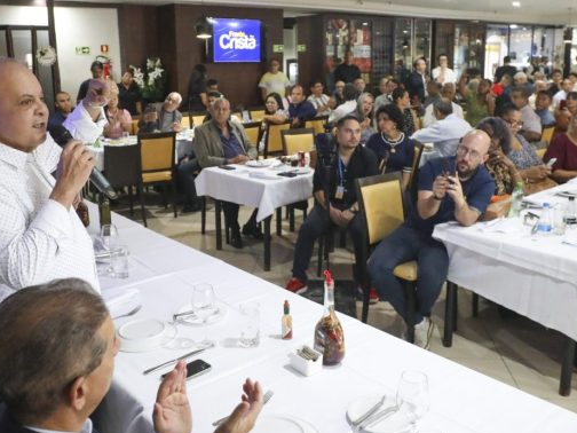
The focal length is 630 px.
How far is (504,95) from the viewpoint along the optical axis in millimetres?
7466

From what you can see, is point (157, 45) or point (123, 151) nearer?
point (123, 151)

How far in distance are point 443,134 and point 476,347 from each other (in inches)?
106

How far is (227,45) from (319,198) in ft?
27.8

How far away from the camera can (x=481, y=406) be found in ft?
5.16

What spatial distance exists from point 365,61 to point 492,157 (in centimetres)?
1124

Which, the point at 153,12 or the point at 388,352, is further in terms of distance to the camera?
the point at 153,12

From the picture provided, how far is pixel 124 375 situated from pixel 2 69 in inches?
35.5

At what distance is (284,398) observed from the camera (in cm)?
164

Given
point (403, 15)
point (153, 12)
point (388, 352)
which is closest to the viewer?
point (388, 352)

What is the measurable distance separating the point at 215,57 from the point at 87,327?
11.8m

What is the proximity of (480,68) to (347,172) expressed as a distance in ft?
49.4

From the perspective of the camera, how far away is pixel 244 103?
13.2m

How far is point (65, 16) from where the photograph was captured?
446 inches

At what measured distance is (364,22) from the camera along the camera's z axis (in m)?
14.6

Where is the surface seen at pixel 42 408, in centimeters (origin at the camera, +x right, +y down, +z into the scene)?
(-40, 32, 103)

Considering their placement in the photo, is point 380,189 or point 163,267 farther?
point 380,189

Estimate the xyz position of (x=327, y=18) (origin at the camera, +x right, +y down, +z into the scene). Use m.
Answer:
(0.87, -4.27, 13.93)

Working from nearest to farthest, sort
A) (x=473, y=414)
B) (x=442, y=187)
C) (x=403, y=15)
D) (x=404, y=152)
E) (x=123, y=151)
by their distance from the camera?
(x=473, y=414), (x=442, y=187), (x=404, y=152), (x=123, y=151), (x=403, y=15)

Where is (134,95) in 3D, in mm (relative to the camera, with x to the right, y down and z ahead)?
(-2595, -2030, 10919)

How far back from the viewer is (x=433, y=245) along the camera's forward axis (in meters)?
3.62

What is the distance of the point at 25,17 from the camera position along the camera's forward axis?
1097 centimetres

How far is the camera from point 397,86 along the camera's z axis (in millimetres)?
9132
